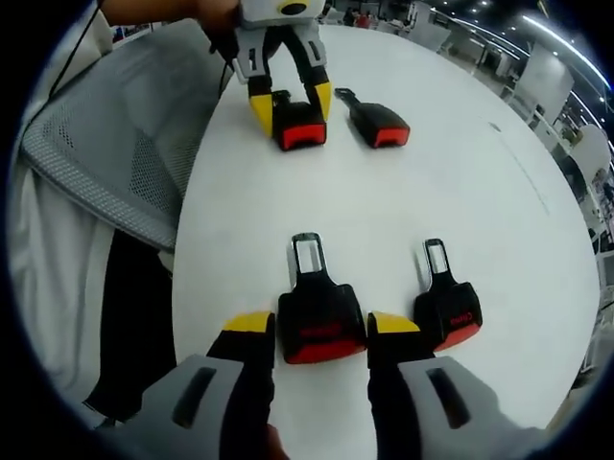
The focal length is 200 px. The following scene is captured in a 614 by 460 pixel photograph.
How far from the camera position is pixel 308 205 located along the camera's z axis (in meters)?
0.18

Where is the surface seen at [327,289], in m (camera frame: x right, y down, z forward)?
(0.010, 0.038, 0.129)

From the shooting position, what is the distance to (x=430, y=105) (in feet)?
1.02

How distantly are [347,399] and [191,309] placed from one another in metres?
0.14

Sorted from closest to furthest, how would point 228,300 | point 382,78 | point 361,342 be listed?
point 361,342 → point 228,300 → point 382,78

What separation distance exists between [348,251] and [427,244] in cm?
7.0

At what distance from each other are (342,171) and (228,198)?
117 millimetres

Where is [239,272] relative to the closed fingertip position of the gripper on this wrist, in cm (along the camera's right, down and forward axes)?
(-6.0, -3.0, 2.2)

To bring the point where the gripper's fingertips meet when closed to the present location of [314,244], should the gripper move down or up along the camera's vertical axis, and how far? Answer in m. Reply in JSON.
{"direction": "up", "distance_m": 0.051}

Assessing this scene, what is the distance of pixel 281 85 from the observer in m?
0.31

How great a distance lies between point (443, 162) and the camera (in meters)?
0.23

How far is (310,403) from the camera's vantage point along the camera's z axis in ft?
0.34

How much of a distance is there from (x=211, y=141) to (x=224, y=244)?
0.15m

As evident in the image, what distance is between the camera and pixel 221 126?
0.790 ft

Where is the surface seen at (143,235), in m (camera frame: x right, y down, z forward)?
(-0.143, 0.003, 0.129)

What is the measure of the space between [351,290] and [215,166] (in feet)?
0.62

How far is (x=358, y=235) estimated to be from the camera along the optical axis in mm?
169

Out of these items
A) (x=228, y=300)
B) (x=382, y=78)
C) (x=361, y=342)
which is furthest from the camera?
(x=382, y=78)

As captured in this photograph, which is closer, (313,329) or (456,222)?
(313,329)

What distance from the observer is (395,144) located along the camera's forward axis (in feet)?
0.71

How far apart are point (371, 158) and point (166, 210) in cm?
23.3

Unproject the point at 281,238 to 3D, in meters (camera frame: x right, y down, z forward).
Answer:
(-0.025, 0.005, 0.164)

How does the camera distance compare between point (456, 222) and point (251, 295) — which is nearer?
point (251, 295)

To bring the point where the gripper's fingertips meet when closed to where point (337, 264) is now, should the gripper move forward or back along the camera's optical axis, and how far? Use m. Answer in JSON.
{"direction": "forward", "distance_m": 0.030}

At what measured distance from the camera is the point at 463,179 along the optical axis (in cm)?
22.2

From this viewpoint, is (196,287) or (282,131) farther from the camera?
(282,131)

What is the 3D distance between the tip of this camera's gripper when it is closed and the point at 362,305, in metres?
0.04
